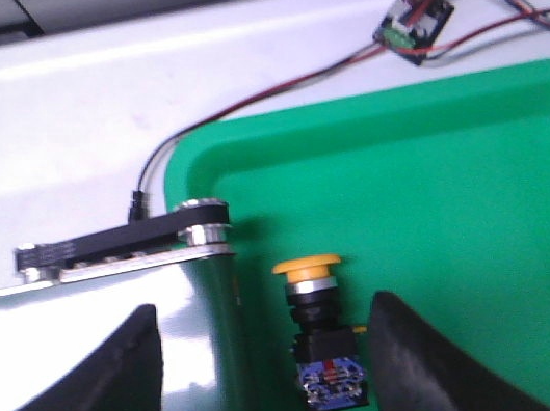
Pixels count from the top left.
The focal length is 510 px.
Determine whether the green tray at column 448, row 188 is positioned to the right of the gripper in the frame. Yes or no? Yes
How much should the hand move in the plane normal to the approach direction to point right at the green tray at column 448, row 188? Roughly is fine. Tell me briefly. You'd move 0.11 m to the right and 0.03 m down.
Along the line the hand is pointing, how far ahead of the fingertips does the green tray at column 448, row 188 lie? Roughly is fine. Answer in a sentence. Only counting the approach direction, the green tray at column 448, row 188 is forward of the fingertip plane by 0.19 m.
